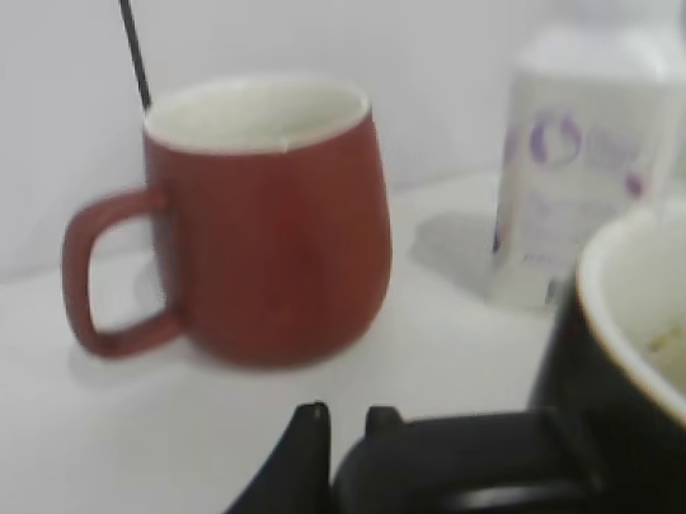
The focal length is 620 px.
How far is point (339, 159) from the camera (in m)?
0.196
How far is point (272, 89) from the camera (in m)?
0.247
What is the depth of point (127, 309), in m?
0.266
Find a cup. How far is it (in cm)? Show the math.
Pixel: (264, 199)
Edges: (71, 220), (388, 220)
Size in the image = 388 − 71 = 317 px
Physical size ≈ 10.6 cm
Depth = focal length × physical size / size in the image = 620 × 10.6 / 317 = 20.7 cm
